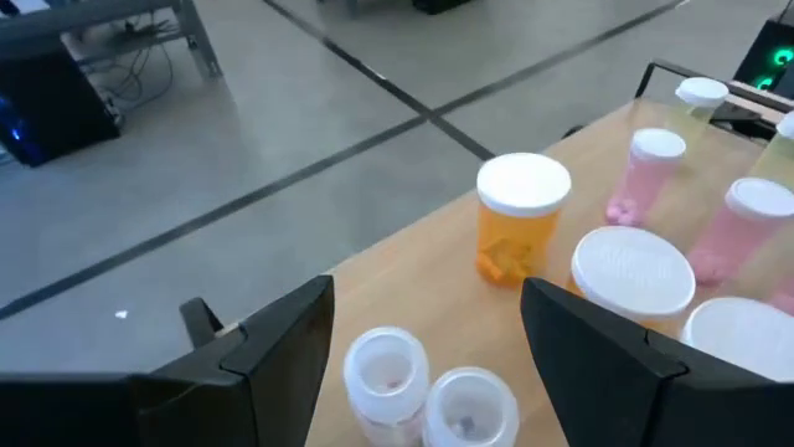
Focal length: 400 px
- is the white cap at pixel (x=522, y=179) thinner than 1.9 centimetres across
Answer yes or no.
- no
